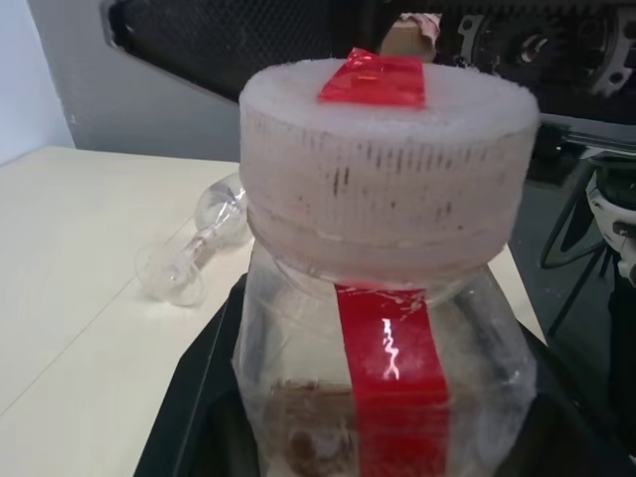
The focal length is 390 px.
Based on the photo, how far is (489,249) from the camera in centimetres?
6.3

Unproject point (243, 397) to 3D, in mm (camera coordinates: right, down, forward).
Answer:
(-12, 25, 62)

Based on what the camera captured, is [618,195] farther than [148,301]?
No

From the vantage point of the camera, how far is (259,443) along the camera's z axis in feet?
0.20

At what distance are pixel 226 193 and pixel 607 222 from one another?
329 mm

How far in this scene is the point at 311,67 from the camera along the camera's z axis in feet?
0.23

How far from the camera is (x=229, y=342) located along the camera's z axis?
0.07 meters

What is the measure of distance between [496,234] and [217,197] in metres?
0.38

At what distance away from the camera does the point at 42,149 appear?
0.69m

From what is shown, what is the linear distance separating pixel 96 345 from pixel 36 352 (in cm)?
4.4

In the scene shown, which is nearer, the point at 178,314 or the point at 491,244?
the point at 491,244

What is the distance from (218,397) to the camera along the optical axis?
0.06m

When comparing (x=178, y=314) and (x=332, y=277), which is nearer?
(x=332, y=277)

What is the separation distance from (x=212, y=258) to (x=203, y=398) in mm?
353

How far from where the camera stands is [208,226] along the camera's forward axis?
39.5 cm

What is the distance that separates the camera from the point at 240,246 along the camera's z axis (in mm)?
425

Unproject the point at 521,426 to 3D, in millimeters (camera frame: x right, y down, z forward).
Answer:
(33, 30, 63)
